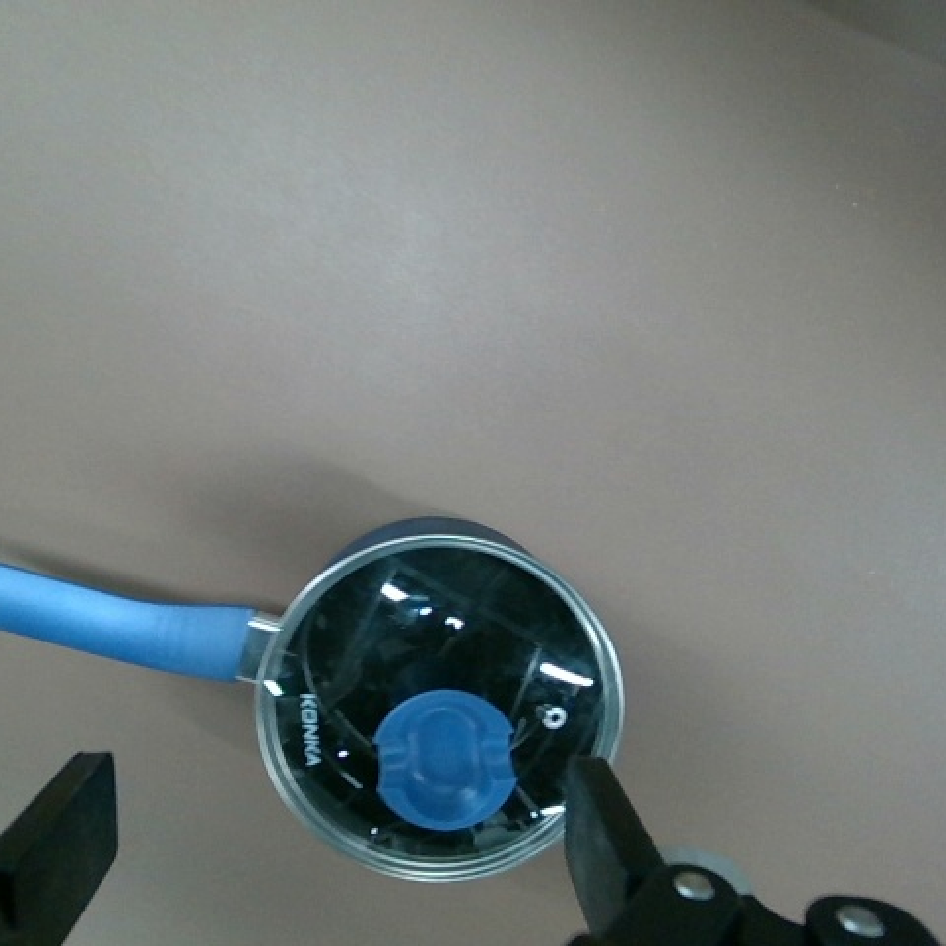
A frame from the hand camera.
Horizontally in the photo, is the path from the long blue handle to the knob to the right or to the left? right
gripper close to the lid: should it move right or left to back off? left
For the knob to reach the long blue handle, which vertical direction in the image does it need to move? up
